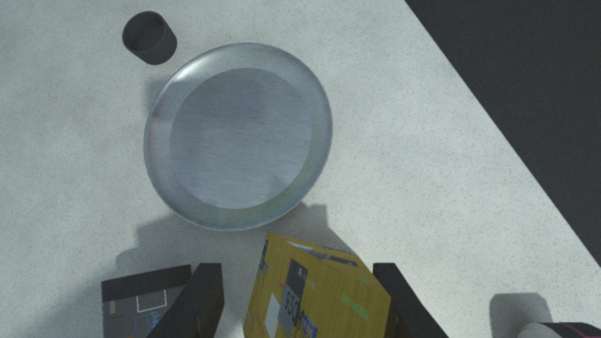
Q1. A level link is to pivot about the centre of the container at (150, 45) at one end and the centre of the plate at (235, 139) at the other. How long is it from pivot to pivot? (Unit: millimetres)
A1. 145

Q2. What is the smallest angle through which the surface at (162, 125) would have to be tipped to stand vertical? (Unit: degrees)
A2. 65

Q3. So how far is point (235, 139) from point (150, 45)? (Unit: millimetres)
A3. 149

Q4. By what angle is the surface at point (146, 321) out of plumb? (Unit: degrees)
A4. 63

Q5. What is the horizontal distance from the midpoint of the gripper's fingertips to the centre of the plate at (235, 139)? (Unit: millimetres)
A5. 142

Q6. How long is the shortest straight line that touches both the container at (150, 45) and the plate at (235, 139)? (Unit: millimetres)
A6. 29

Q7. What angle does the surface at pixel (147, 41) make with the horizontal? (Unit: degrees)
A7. 0

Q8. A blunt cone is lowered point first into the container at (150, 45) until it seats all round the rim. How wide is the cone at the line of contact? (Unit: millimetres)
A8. 44

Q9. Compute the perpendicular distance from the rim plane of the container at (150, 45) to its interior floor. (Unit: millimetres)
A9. 19

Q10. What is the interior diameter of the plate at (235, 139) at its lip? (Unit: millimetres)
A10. 183

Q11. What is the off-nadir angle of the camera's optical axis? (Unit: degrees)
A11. 15

